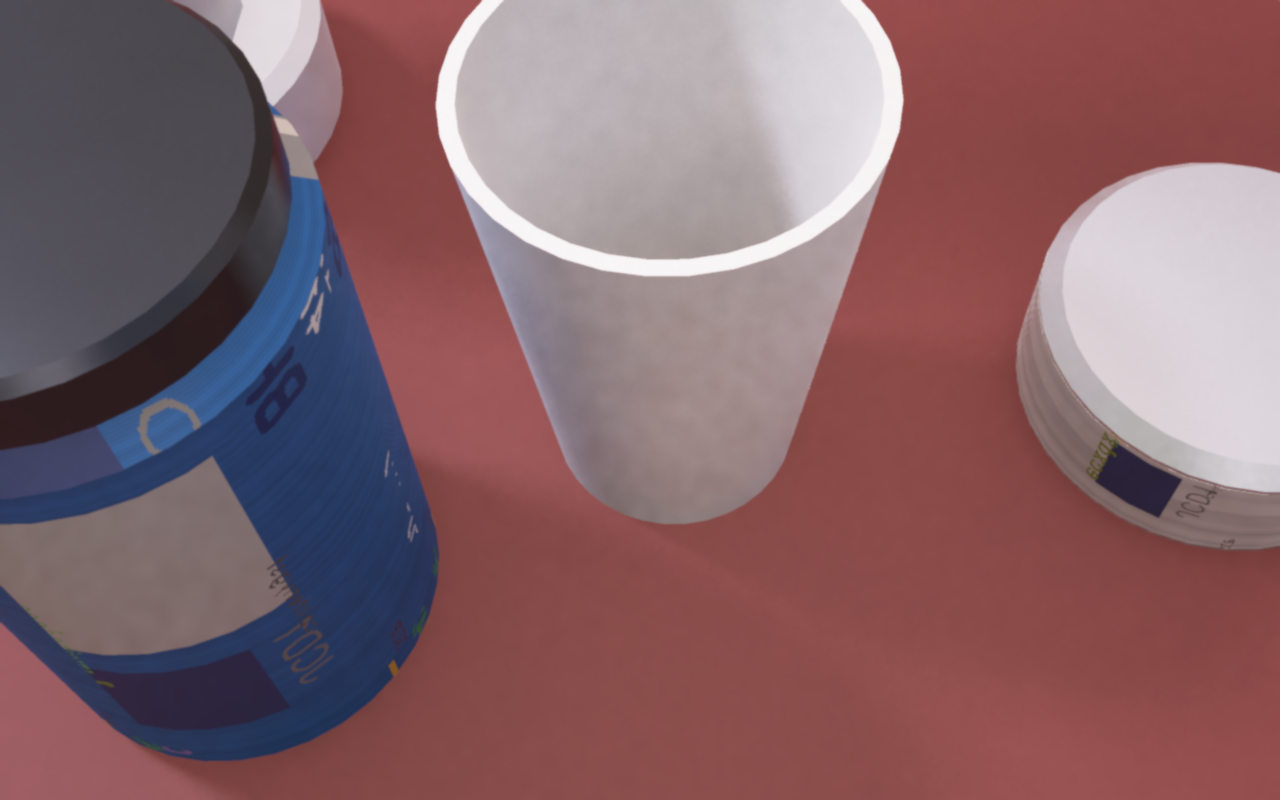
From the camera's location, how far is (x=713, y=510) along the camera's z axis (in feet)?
1.04

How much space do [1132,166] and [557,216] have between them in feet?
0.53

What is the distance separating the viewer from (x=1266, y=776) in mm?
290

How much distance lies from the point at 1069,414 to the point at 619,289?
124 millimetres

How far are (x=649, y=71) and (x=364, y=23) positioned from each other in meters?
0.15

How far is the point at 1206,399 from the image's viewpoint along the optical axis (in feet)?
0.97

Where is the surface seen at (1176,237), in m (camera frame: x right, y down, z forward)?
(0.117, -0.035, 0.316)

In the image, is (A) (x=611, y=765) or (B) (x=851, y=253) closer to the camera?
(B) (x=851, y=253)

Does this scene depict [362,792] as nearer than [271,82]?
Yes

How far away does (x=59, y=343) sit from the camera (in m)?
0.18

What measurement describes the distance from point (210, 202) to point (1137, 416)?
0.19m

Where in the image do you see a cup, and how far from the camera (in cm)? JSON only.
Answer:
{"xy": [671, 179], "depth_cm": 30.9}

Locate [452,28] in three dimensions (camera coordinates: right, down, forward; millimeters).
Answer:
(-52, -104, 404)

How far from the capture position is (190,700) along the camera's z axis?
0.858 feet

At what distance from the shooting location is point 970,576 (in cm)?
31.4

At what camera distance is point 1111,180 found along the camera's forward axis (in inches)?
14.54

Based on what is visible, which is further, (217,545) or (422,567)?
(422,567)

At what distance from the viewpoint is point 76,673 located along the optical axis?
0.26m
